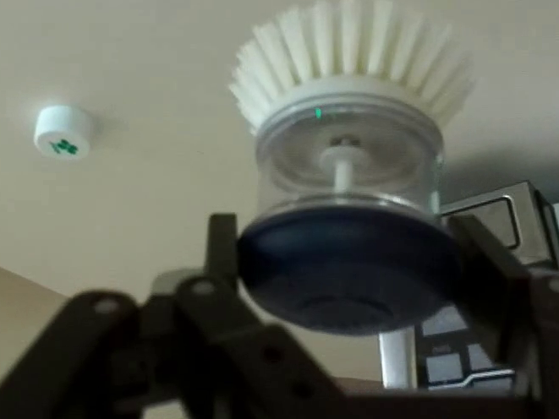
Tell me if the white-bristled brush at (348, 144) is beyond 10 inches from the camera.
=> no
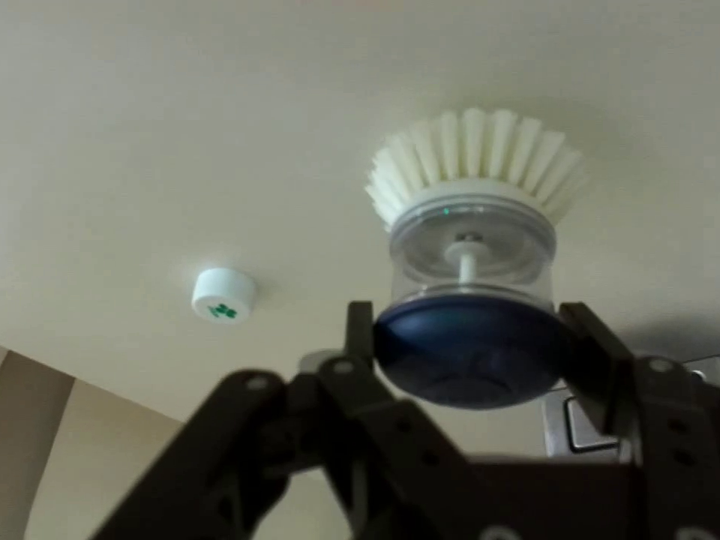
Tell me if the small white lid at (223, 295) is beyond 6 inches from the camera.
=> yes
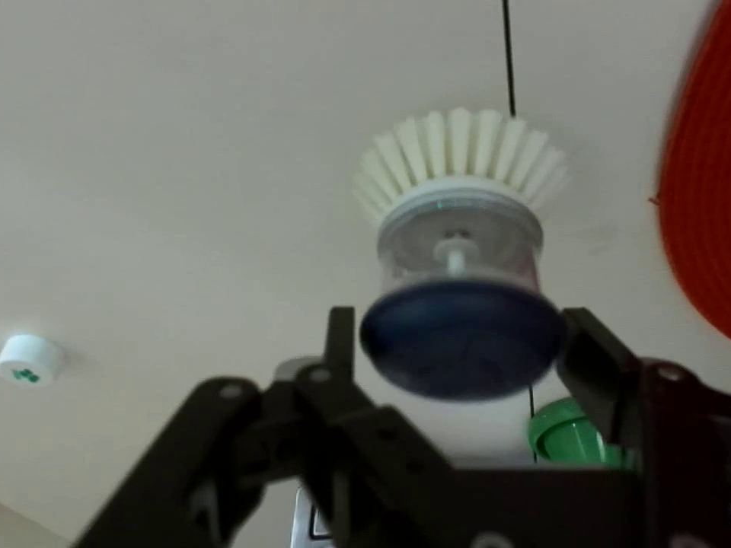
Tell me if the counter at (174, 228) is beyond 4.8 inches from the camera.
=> yes
